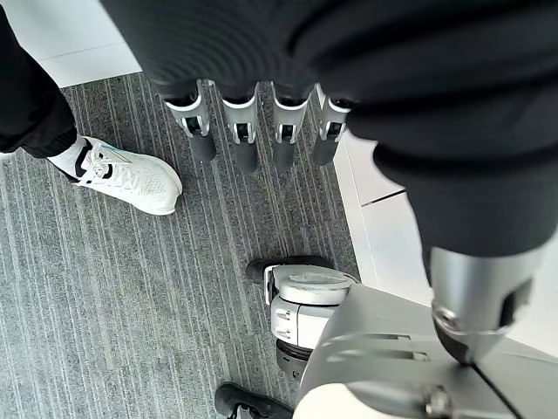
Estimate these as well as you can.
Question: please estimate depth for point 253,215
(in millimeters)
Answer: Its depth is about 619 mm.

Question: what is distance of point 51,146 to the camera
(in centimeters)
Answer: The camera is 39.8 cm from point 51,146.

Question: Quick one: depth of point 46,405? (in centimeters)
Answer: Looks like 58.6 cm.

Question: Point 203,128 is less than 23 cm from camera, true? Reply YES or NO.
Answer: YES

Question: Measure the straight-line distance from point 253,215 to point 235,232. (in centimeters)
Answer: They're about 5.6 cm apart.

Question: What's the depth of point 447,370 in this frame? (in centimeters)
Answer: Point 447,370 sits about 9.1 cm away.

